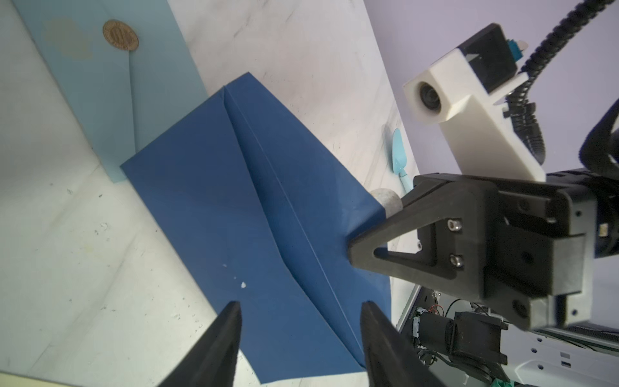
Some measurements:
Prompt: The dark blue paper at pixel (218, 207), left of the hand or right of it?
1) left
2) right
Response: 1

Prompt: Relative to the gripper, where exactly is the light blue envelope at pixel (100, 100): left/right, above/below, ahead/behind?
1) right: 17.1 cm, then up: 6.9 cm, then forward: 13.3 cm
2) left: 17.1 cm, then down: 6.9 cm, then forward: 13.3 cm
3) right: 17.1 cm, then down: 6.9 cm, then forward: 13.3 cm
4) left: 17.1 cm, then up: 6.9 cm, then forward: 13.3 cm
Response: 4

Prompt: gripper pushed 9 cm where it points... still short of the dark blue paper at pixel (218, 207)?
1) Yes
2) No
Response: 2

